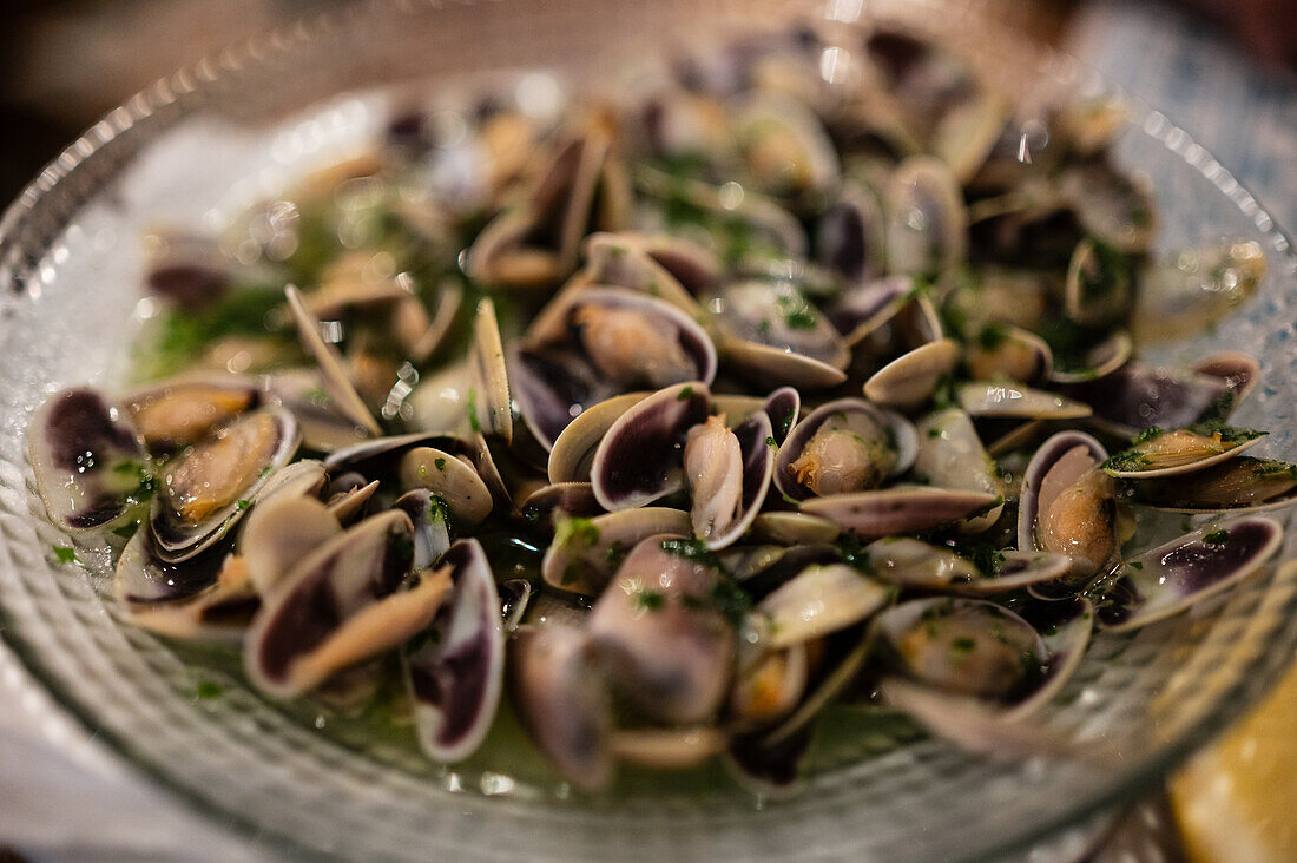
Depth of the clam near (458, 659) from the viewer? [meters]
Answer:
About 0.128 meters
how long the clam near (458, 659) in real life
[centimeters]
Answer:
About 2.8 centimeters
